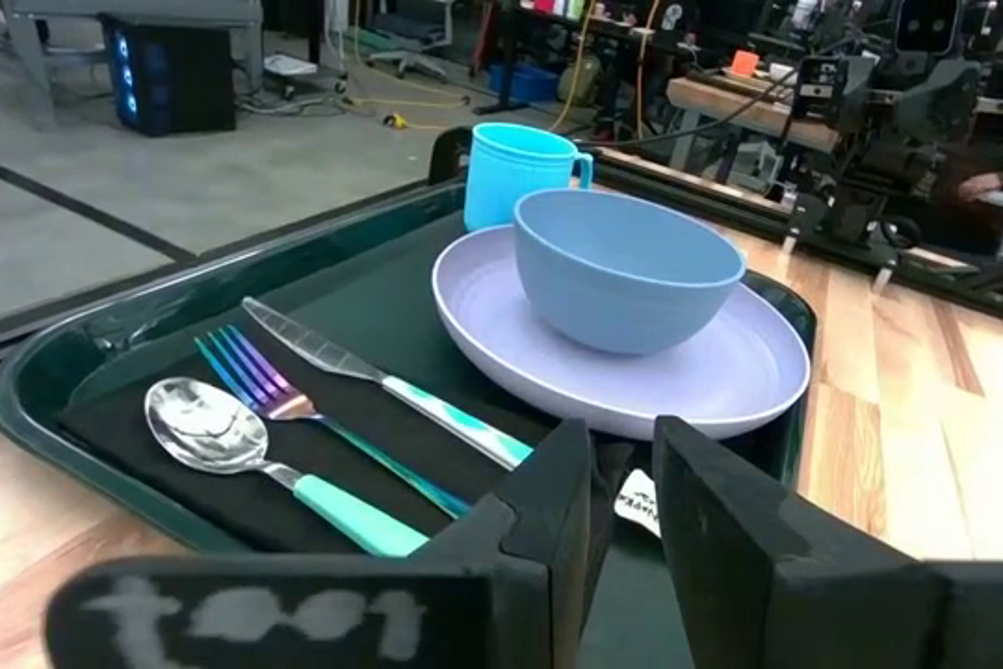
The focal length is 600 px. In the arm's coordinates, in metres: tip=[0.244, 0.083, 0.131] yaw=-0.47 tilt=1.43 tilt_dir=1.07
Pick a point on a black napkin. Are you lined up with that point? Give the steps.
Black napkin: pixel (142, 456)
Where the gripper would land if lowered straight down: below the image
Offset right in the image ≈ -0.165 m
Offset up in the image ≈ 0.107 m
Image right, in the arm's axes = (cos(yaw), sin(yaw)) = (cos(-0.47), sin(-0.47)) = (0.892, -0.453)
Image up, in the arm's axes = (-sin(yaw), cos(yaw)) = (0.453, 0.892)
Move = offset right × image right + offset up × image up = -0.165 × (0.892, -0.453) + 0.107 × (0.453, 0.892) = (-0.099, 0.170) m
Target = tip + move = (0.244, 0.083) + (-0.099, 0.170) = (0.145, 0.253) m
Length of the move = √((-0.099)² + 0.170²) = 0.197 m
Lined up (within 0.02 m)? 0.197 ≥ 0.02, so no
